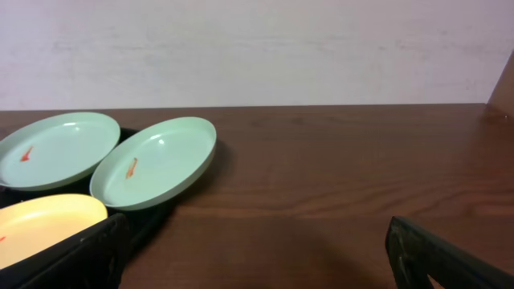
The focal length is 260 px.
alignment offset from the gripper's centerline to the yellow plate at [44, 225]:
0.248 meters to the left and 0.143 meters down.
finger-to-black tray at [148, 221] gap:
0.245 meters.
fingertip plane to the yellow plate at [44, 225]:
0.163 meters.
